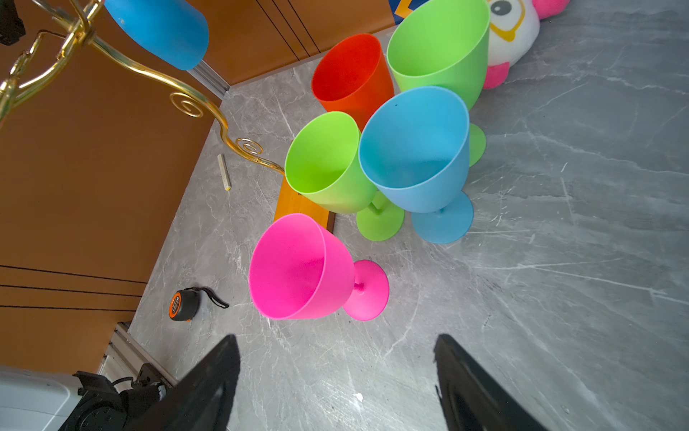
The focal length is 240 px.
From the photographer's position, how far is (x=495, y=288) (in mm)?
261

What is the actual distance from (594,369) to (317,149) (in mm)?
316

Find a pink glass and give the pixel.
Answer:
(298, 268)

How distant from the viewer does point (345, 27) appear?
551 mm

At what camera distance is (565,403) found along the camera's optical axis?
20.9 cm

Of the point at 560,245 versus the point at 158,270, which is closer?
the point at 560,245

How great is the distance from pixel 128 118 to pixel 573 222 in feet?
3.017

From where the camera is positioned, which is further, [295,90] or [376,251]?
[295,90]

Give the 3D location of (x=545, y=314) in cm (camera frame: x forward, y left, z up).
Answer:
(23.4, -20.3, -9.6)

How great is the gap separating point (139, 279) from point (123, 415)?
38.9cm

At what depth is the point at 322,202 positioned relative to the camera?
0.230 meters

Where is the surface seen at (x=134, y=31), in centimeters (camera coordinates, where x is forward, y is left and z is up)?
(28.5, 23.9, 19.7)

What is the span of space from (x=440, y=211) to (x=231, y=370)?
289mm

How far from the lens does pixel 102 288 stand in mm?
620

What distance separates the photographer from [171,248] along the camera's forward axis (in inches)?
25.10

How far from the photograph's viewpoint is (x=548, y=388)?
21.7 cm

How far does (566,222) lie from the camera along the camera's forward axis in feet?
0.816
